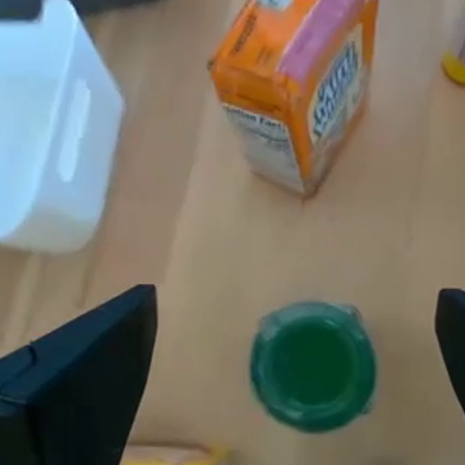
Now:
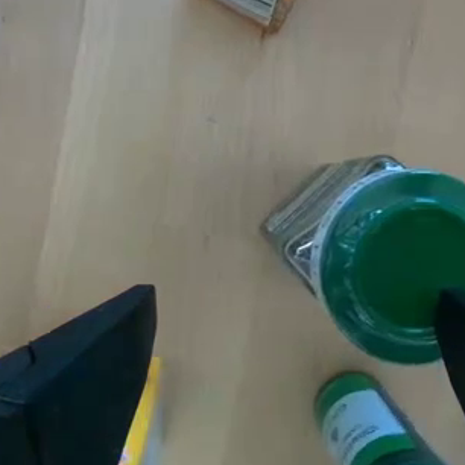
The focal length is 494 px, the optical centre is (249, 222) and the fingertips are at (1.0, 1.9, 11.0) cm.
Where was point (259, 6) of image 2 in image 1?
[294, 183]
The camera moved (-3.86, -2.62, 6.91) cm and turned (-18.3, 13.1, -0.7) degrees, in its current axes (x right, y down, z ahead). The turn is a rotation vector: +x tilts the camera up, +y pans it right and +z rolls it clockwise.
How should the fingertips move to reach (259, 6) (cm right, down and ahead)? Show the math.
In image 1: (294, 183)
Lens distortion: small
Corrected for the turn = (294, 183) rotated by (18.3, -13.1, 0.7) degrees = (180, 13)
Parallax in x = 180 - 259 = -79 px
Pixels from centre = 180 - 249 = -69 px
Depth = (focal length * move right - pixels from centre * move ahead) / parallax = (494 * (-3.86) - (-69) * 6.91) / (-79) = (-1906.84 - (-476.79)) / (-79) = -1430.05 / (-79) = 18.1 cm
Right of the camera = (x - centre x) * depth / focal length = (259 - 249) * 18.1 / 494 = 0.4 cm
Down from the camera = (y - centre y) * depth / focal length = (6 - 222) * 18.1 / 494 = -7.9 cm
Offset = (right, down, depth) - fingertips = (0.4, -7.9, 18.1) - (1.0, 1.9, 11.0) = (-0.6, -9.8, 7.1) cm
Would the fingertips close on that exact spot? no
